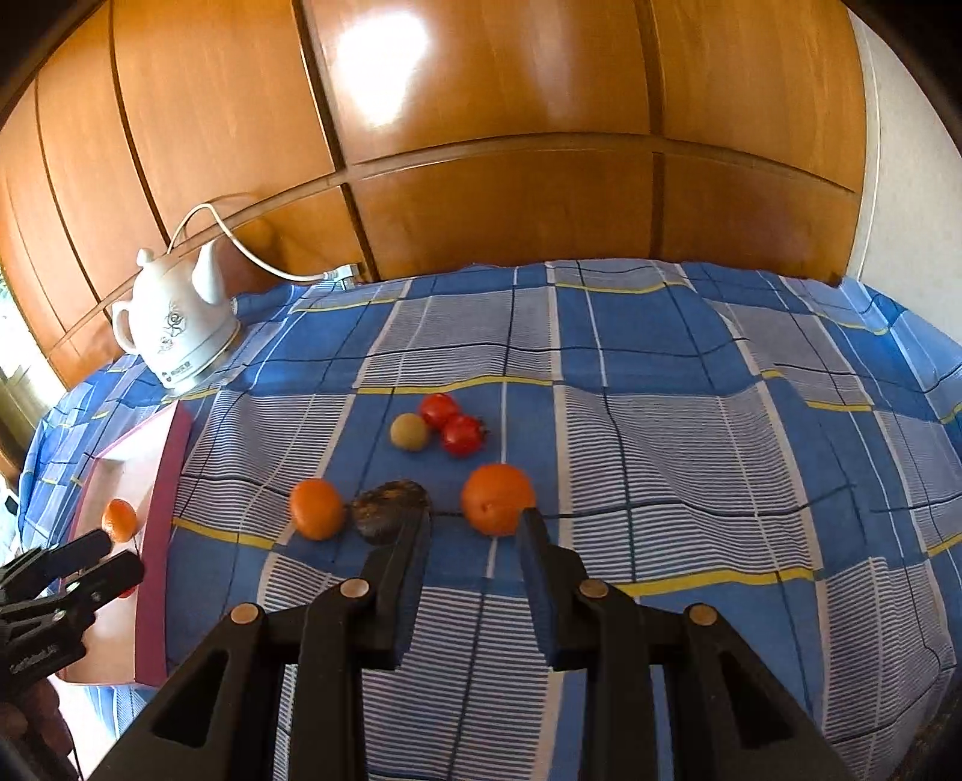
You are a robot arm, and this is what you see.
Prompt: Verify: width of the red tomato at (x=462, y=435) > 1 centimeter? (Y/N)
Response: Y

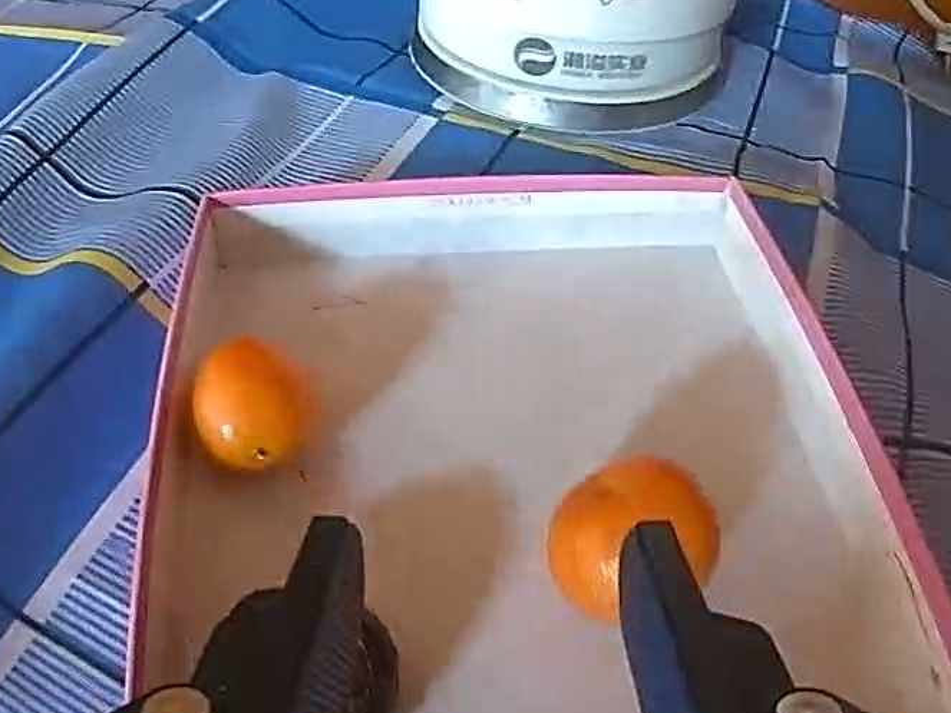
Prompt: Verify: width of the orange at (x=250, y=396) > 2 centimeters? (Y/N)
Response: Y

